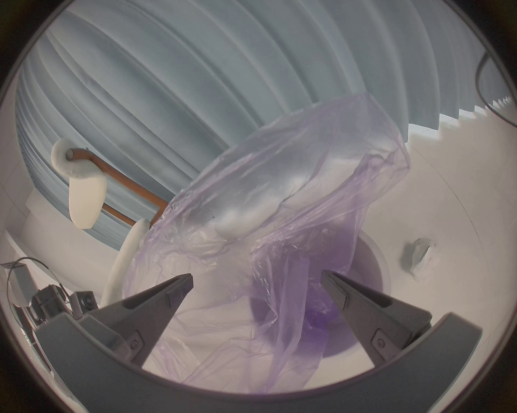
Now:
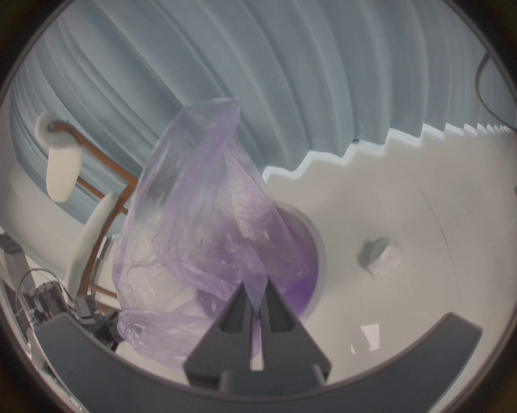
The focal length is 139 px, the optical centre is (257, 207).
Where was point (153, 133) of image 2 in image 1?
[179, 156]
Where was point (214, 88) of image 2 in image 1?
[236, 106]
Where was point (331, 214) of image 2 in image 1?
[368, 221]
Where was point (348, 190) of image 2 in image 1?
[381, 194]
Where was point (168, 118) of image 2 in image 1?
[193, 140]
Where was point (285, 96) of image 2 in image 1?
[308, 107]
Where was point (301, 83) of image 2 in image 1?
[322, 92]
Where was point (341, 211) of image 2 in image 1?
[377, 216]
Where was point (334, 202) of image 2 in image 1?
[369, 208]
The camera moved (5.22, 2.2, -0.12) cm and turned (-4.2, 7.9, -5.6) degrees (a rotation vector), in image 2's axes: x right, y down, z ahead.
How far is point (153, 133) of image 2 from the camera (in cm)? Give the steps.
Match in image 1: (179, 156)
Lens distortion: too large to triangulate
Depth by eye ≈ 36.9 cm
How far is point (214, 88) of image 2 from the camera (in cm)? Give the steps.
Match in image 1: (236, 106)
Lens distortion: too large to triangulate
Depth by eye ≈ 33.9 cm
